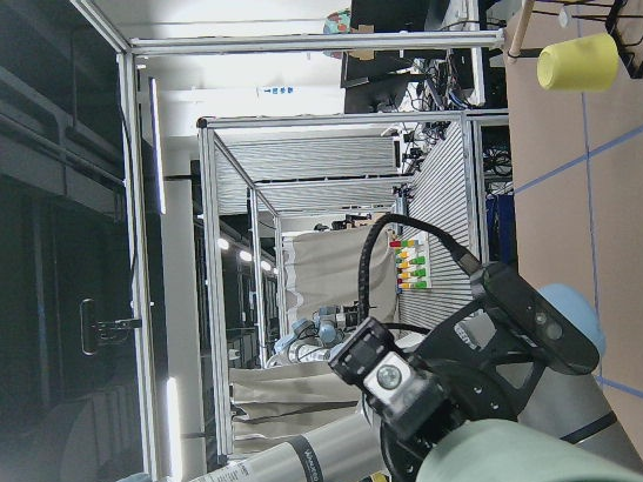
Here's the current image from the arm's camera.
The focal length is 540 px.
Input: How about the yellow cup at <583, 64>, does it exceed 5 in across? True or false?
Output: False
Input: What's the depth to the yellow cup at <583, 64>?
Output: 710 mm
